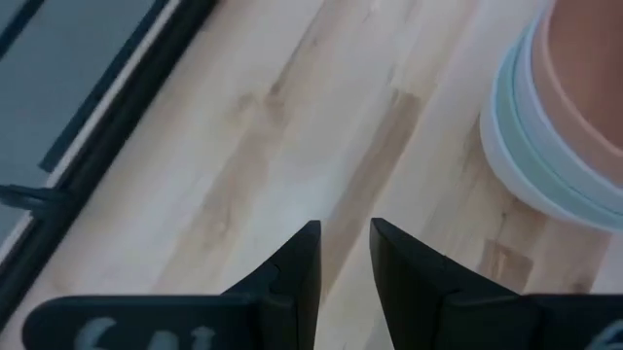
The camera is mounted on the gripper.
What's the spatial distance between point <163, 91> and point <498, 33>, in millimetres? No need to be exact. -> 318 mm
What's the spatial distance between point <31, 203> and point <81, 195>, in millimetres? No need to be exact. -> 34 mm
What's the spatial distance between point <451, 158> and point <465, 28>, in millimetres? No need to be exact. -> 127 mm
Please verify whether the lens is less than 200 mm from point <465, 28>. (Y/N) -> N
Tell me if point <163, 91> is beyond 100 mm from the camera. (Y/N) -> Y
Depth of point <451, 158> from the viewer, in millimetres? No need to be exact. -> 267 mm
How far is point <498, 33> from where the picture was taken, in millimetres? No need to be exact. -> 287 mm
Compute the depth of point <31, 203> in camera coordinates. Use millimetres. No need to be exact. -> 258 mm
